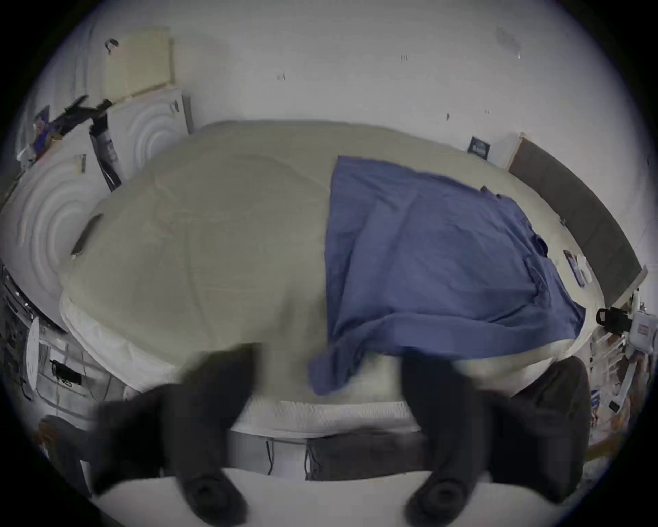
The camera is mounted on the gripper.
1. Is it the spot at (259, 318) or the spot at (328, 145) that's closer to the camera?
spot at (259, 318)
2. Camera distance of the spot at (445, 147), in inches? Just the number.
33
3. Estimate the camera's range to the spot at (453, 272). Measure in inches. Just the number.
9
